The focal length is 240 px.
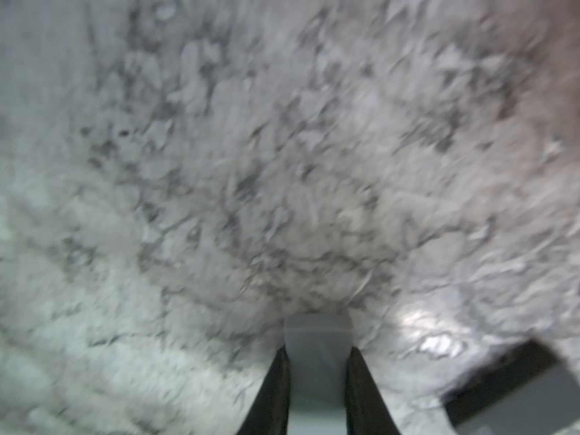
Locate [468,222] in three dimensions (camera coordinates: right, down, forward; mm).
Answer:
(61, 2, 77)

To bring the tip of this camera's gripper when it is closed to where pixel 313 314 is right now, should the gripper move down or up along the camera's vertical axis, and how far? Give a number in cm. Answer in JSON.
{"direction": "up", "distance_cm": 1.8}

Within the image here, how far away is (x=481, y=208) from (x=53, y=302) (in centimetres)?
17.0

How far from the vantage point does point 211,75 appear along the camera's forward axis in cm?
8.2

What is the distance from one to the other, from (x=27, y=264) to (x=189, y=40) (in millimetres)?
106

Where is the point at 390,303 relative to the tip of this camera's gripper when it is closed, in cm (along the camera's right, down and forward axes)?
(2.8, -2.2, -0.7)

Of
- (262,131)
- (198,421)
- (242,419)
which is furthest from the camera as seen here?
(198,421)

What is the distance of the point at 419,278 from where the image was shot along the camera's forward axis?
8.3 centimetres

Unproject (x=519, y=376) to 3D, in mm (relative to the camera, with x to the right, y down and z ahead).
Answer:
(83, 54, 79)

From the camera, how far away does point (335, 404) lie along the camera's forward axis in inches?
3.19

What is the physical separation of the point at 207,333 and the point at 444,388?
98 millimetres

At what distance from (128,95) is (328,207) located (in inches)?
3.00

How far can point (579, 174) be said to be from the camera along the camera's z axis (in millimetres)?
68

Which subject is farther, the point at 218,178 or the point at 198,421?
the point at 198,421

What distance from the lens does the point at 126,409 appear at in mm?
118

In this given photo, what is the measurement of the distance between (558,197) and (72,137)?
167 millimetres

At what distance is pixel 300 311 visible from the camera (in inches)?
3.69

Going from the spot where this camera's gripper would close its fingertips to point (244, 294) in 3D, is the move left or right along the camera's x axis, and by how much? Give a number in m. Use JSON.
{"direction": "left", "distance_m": 0.027}

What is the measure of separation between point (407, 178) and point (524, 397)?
0.08 m

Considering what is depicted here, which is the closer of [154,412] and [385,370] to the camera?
[385,370]

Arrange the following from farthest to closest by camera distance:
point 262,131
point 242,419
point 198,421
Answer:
point 198,421, point 262,131, point 242,419

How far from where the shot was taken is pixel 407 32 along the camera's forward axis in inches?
2.75

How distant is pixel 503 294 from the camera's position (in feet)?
0.26

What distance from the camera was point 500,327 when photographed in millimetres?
82

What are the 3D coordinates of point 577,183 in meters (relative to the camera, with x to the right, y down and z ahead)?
(0.092, -0.010, 0.069)

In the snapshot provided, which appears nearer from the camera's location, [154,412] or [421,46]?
[421,46]

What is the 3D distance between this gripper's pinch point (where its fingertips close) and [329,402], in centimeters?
1.5
